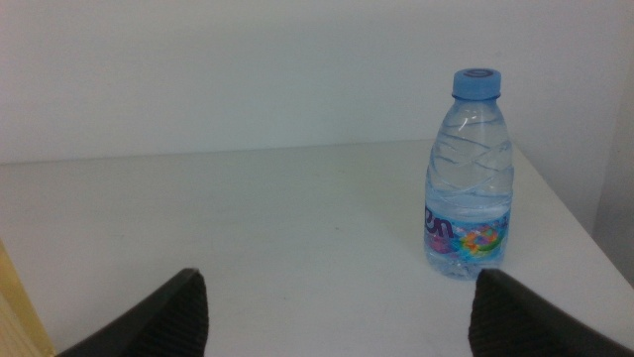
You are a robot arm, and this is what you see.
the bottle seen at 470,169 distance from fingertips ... 24.3 centimeters
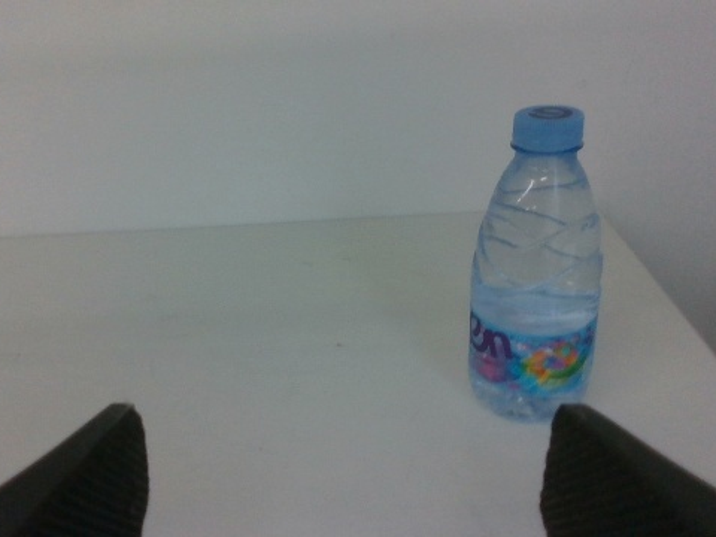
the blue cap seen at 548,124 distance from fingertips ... 24.1 centimeters
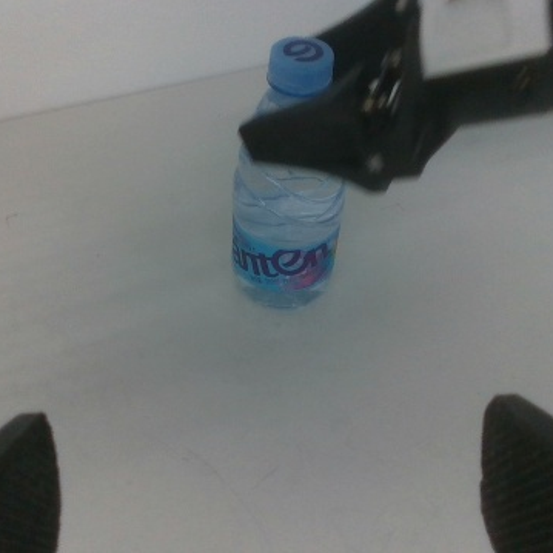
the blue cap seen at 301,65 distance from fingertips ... 25.2 centimeters
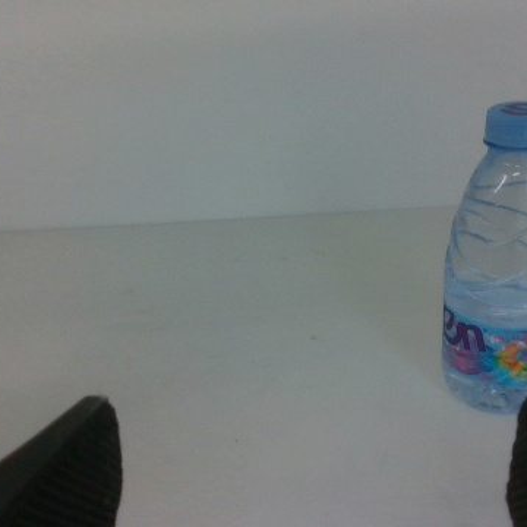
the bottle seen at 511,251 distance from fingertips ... 24.3 centimeters
